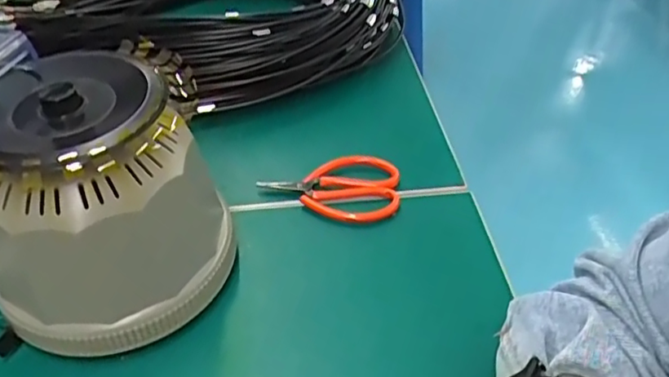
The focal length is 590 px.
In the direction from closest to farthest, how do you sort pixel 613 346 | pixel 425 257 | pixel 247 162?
pixel 613 346
pixel 425 257
pixel 247 162

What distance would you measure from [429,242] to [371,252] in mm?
45

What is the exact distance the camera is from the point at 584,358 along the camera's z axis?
29.0 cm

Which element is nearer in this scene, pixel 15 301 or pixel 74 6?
pixel 15 301

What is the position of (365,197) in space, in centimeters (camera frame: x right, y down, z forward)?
(2.5, 0.8, 47.9)

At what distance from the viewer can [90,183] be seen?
0.321 metres

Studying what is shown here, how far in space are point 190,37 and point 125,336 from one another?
1.067ft

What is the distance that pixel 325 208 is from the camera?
1.529 ft

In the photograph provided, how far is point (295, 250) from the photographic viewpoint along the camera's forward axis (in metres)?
0.447

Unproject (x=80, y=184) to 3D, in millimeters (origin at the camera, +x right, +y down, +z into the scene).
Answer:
(-139, -2, 319)

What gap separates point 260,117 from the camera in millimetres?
581

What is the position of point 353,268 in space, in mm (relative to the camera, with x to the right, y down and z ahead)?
(14, 60, 440)

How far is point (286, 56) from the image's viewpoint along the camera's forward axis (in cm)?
56.5

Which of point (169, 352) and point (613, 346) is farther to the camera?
point (169, 352)

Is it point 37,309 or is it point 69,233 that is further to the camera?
point 37,309

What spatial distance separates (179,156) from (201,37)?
0.851ft

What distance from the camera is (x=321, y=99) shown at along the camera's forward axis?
0.589m

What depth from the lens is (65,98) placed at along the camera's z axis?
0.334 meters

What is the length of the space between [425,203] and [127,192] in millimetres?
241

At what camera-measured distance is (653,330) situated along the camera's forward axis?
0.304 m

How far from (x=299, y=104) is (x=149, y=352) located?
0.981 feet

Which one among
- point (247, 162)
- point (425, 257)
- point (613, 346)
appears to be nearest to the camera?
point (613, 346)

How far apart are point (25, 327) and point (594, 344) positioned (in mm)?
330
